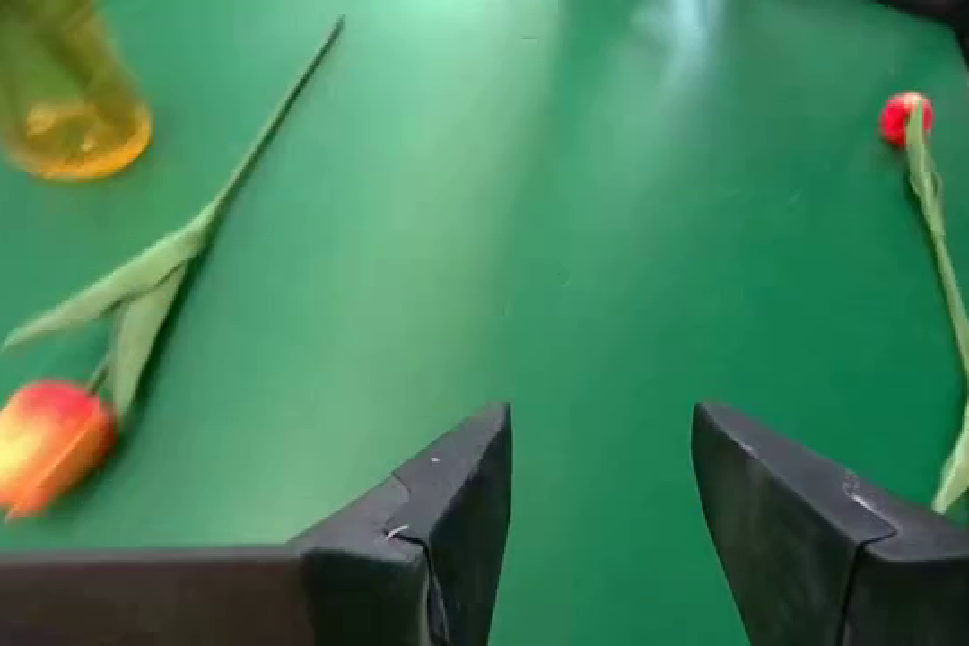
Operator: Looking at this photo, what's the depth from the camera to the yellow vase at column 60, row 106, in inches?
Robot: approx. 10 inches
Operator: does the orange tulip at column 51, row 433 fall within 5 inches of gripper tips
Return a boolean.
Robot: false
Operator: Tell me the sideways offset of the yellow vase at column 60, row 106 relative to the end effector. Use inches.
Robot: left: 9 inches
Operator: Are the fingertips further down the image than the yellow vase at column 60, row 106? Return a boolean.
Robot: true
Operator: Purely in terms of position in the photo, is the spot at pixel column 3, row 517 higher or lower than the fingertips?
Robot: lower
